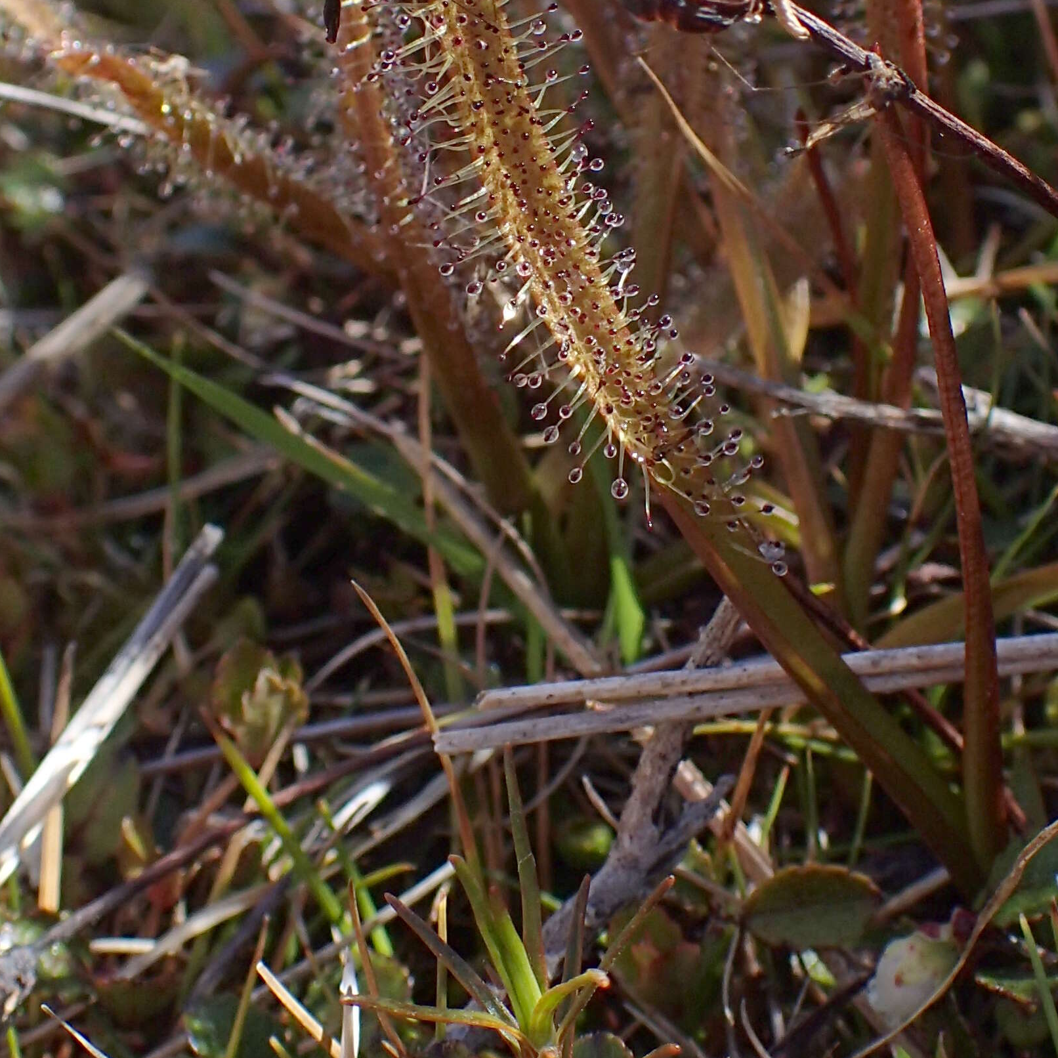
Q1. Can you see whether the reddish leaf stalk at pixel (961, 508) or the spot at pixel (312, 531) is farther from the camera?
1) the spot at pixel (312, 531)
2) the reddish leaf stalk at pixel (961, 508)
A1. 1

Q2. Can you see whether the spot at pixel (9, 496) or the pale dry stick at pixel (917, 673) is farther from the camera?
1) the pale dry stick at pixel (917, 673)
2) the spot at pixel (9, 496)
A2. 2

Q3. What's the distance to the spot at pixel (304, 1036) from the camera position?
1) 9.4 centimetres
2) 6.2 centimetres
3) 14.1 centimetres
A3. 3

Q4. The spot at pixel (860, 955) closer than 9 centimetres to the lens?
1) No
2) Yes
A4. 1

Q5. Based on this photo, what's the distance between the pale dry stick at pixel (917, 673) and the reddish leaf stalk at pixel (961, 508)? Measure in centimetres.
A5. 1.6 centimetres

